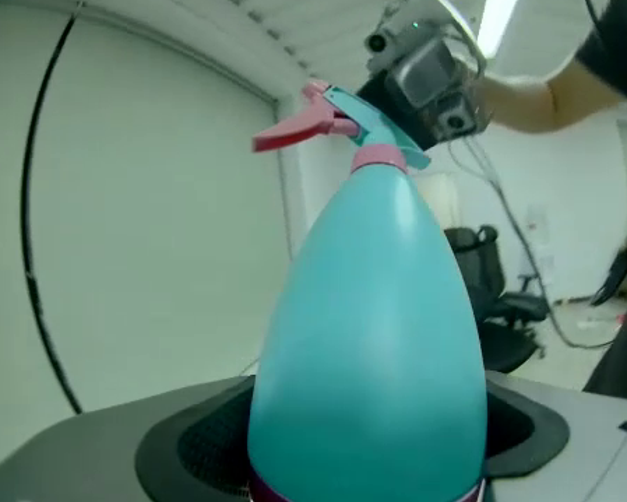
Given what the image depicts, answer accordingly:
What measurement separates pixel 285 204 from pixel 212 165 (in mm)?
838

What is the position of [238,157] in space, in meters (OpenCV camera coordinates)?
(-0.587, -0.711, 1.571)

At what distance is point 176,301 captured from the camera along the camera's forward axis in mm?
1082

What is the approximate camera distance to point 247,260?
1.60 m

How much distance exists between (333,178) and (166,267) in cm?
209.6

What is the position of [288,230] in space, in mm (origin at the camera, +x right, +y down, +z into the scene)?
(-247, -206, 2102)

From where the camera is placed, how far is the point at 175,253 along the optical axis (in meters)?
1.11

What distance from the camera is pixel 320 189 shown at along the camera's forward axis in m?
2.31

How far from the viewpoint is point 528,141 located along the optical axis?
1595mm

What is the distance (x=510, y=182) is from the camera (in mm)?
1776

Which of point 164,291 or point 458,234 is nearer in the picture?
point 164,291

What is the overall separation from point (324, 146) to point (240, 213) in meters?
1.47

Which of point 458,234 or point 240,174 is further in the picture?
point 240,174

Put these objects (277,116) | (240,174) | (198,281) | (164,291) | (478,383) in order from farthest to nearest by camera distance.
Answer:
(277,116), (240,174), (198,281), (164,291), (478,383)

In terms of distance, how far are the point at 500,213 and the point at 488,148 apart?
80.6 cm

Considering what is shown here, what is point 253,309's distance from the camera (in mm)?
1592

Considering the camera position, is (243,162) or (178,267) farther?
(243,162)

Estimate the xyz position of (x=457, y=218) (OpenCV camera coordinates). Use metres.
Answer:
(1.554, -0.388, 1.978)

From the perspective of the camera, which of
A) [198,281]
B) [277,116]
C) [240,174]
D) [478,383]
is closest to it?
[478,383]

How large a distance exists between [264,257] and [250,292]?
32.3 centimetres

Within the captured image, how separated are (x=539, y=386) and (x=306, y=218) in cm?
202.8

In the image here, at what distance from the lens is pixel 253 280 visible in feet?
5.35

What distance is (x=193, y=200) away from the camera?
4.068 ft
